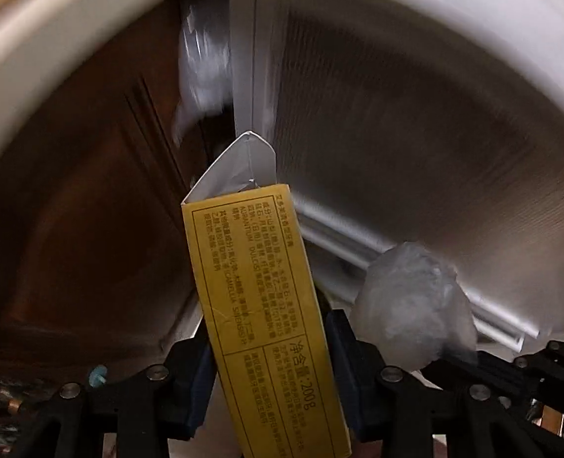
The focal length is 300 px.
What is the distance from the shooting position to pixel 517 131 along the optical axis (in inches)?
4.87

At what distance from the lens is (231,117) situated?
281mm

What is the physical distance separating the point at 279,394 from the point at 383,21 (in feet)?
0.531

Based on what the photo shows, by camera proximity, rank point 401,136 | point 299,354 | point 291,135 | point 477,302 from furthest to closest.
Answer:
point 477,302 → point 291,135 → point 401,136 → point 299,354

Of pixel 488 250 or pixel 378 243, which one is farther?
pixel 378 243

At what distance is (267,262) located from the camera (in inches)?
3.92

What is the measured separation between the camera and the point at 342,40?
0.468 ft

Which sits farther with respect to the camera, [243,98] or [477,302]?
[477,302]

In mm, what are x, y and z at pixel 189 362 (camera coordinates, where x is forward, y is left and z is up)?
(81, 27, -39)

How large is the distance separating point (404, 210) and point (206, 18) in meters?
0.236

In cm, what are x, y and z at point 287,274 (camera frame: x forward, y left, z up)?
(10.0, -0.2, -1.5)

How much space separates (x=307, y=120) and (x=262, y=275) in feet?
0.561

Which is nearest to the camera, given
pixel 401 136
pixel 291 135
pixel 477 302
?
pixel 401 136

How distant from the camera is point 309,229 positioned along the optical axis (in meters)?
0.392

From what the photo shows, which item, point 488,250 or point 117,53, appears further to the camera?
point 488,250

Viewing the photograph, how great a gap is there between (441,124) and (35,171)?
0.253m

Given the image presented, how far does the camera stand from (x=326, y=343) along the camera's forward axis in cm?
9.8

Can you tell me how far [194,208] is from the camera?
0.324ft

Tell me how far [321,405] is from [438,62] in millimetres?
160

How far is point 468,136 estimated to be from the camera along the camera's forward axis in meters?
0.156

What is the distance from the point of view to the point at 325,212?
0.357 meters

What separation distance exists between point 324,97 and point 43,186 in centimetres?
20.2

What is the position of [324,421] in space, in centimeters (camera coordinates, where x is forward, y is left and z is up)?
(9.0, -1.5, -6.7)
